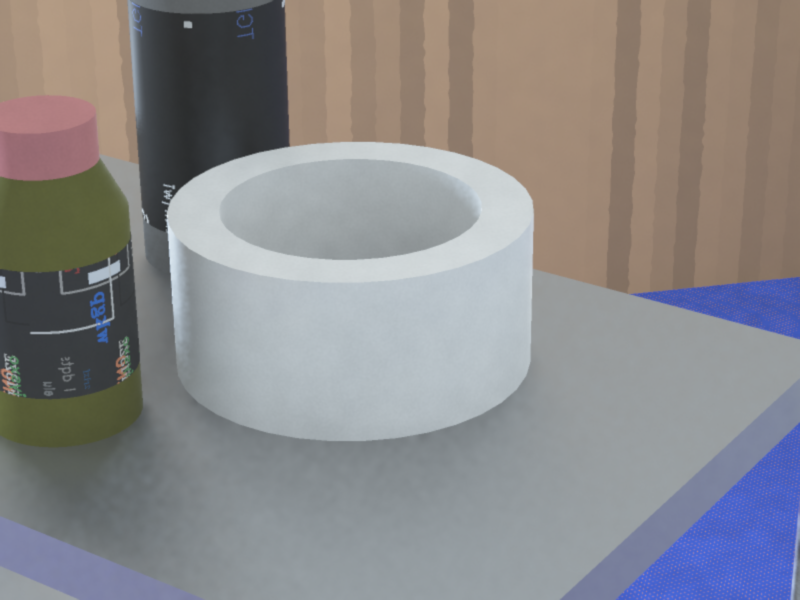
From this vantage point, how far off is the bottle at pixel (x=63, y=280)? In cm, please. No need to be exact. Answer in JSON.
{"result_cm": 52}
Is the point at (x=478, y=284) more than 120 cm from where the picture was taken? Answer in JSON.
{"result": false}
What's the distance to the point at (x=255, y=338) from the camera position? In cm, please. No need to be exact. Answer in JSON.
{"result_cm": 53}
